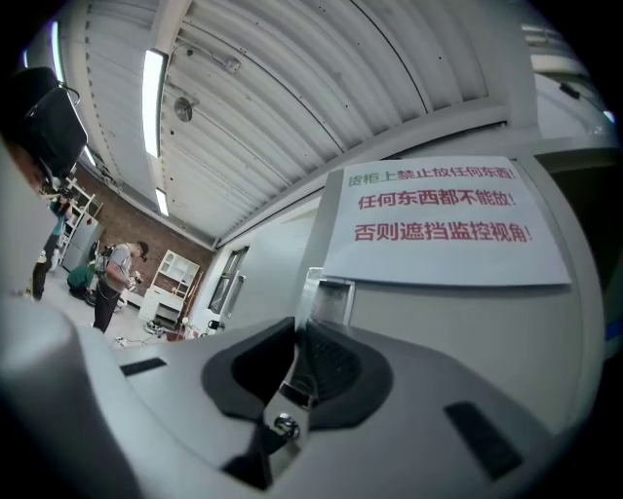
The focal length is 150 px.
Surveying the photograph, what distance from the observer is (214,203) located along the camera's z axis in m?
2.242

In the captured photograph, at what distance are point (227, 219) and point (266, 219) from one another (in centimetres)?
130.4

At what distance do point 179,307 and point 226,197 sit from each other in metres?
3.544

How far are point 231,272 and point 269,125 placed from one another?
301.0cm

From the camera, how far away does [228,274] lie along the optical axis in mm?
3139

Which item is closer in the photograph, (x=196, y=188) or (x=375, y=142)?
(x=375, y=142)

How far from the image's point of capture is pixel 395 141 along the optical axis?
2.576ft

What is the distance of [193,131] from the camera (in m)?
1.041

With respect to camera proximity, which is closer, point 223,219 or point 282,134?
point 282,134

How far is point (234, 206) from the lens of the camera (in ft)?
7.281

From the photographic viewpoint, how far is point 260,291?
0.895ft

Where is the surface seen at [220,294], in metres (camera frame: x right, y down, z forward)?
(-2.024, 1.024, 2.908)

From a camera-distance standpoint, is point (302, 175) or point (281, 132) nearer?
point (281, 132)

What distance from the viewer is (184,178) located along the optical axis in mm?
1750

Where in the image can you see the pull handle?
(326, 291)

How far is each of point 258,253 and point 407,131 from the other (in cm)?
116.4

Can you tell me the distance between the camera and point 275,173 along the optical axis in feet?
4.915

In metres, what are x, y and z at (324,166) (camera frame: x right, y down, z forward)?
(0.121, -0.769, 1.250)
